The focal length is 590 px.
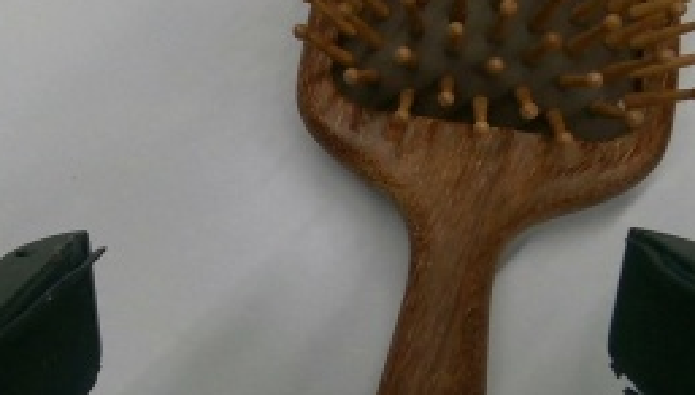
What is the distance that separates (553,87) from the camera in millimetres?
124

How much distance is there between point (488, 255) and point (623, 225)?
0.038 m

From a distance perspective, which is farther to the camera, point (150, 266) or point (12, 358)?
point (150, 266)

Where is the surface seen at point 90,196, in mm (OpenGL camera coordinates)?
(-64, 0, -142)

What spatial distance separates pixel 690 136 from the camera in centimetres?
14.5

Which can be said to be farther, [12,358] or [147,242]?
[147,242]

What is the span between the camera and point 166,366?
127 mm

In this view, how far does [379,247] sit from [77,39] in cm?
10.1

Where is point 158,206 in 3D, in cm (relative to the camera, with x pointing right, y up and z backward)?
(-4.7, -0.2, -14.0)

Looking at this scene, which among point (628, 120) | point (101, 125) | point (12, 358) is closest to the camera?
point (12, 358)

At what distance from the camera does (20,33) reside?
15.8 centimetres

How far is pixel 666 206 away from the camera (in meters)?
0.139

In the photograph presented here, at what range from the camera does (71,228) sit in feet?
0.455

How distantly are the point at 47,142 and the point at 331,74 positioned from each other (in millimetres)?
77

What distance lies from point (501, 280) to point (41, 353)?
9.6 centimetres

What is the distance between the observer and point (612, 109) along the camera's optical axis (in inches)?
4.87

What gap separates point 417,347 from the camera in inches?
4.47

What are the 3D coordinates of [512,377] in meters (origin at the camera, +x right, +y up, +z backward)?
(0.034, -0.038, -0.126)

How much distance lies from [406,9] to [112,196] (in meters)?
0.085

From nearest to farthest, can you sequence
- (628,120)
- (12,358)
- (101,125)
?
(12,358)
(628,120)
(101,125)

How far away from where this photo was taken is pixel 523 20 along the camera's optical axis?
124mm

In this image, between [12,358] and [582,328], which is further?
[582,328]

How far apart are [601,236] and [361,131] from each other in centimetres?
5.9
